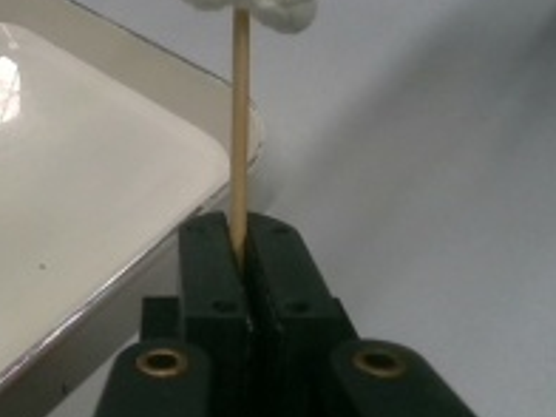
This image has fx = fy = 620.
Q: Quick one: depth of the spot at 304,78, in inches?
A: Around 9.5 inches
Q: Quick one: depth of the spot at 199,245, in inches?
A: Around 3.7 inches
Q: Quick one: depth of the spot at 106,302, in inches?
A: Around 5.6 inches
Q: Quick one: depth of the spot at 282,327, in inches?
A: Around 3.0 inches
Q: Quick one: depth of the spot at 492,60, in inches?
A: Around 10.5 inches
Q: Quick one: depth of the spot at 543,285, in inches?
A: Around 7.4 inches
